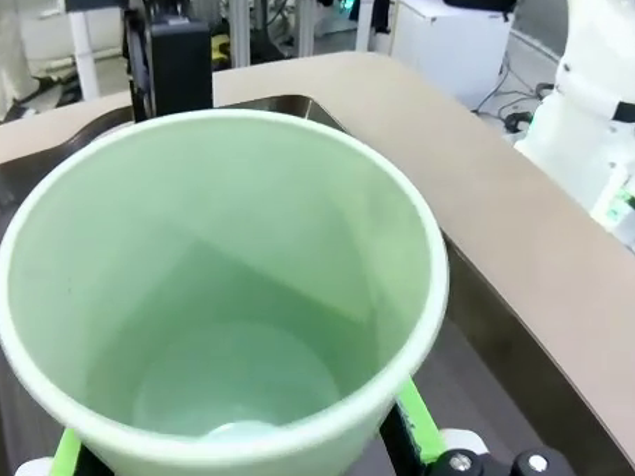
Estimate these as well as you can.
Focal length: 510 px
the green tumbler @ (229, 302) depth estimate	15.3 cm
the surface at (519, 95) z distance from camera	242.2 cm
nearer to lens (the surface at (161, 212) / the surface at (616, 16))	the surface at (161, 212)
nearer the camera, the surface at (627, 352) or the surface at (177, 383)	the surface at (177, 383)
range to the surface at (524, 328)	25.1 cm
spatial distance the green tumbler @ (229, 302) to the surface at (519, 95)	262.4 cm
